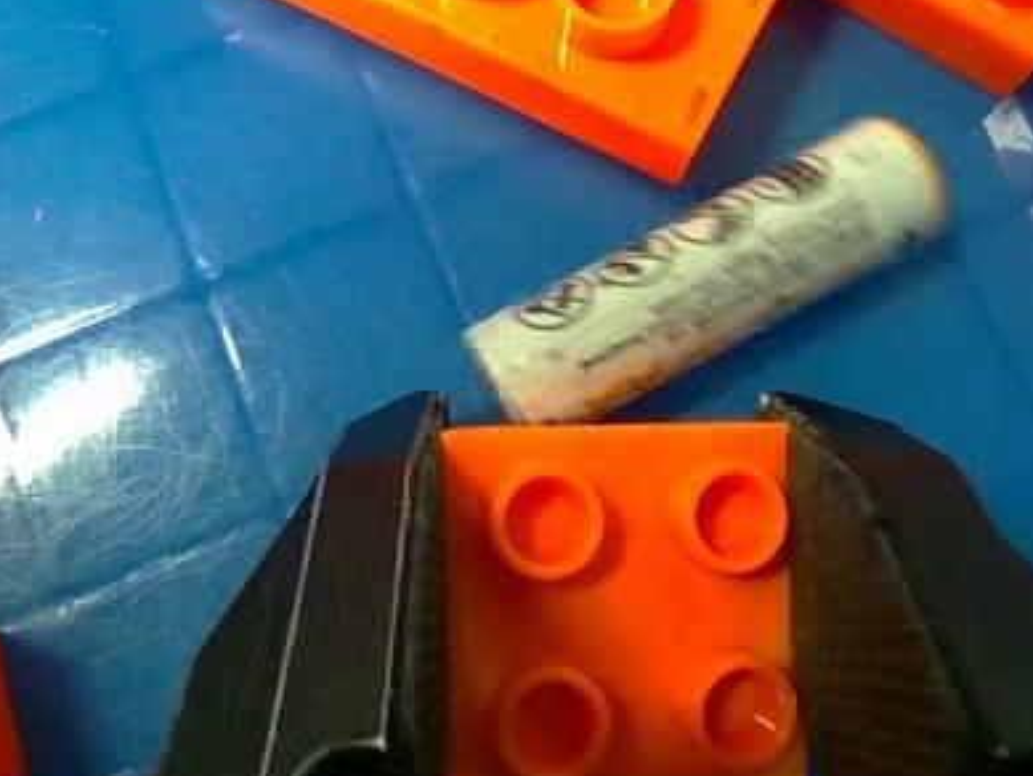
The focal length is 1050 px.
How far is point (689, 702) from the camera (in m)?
0.084
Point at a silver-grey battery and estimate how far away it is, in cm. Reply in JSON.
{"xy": [856, 203], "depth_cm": 10.6}
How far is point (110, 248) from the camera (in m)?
0.115
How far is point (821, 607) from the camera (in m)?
0.080
